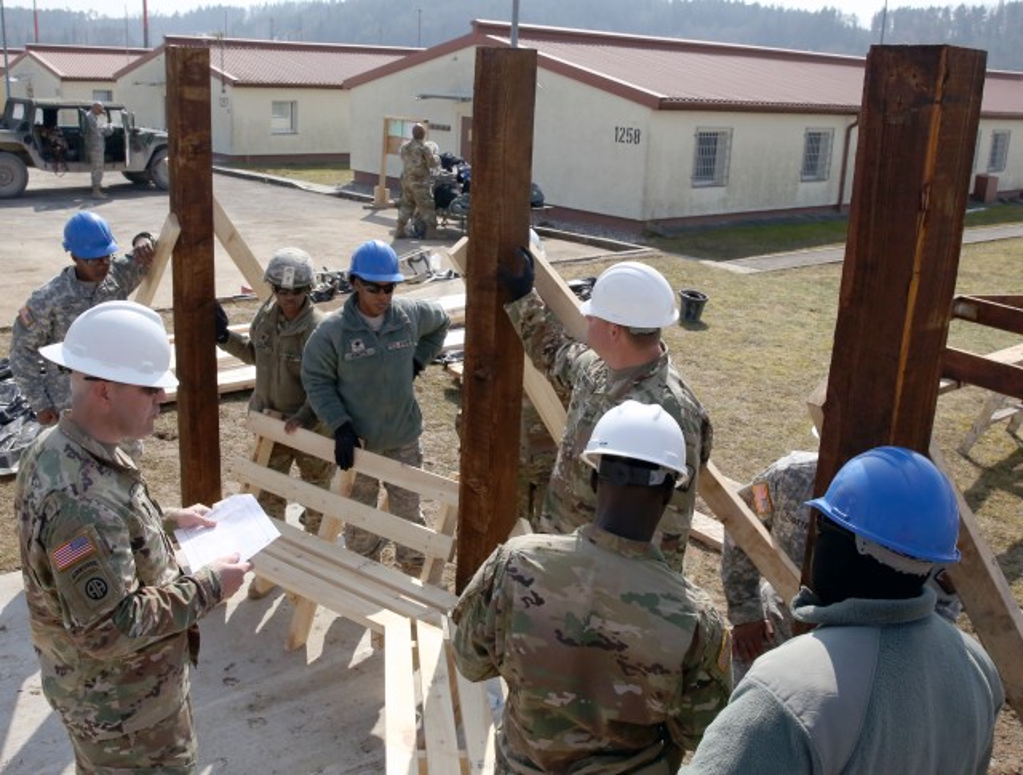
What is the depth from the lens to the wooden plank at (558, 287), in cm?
381.0
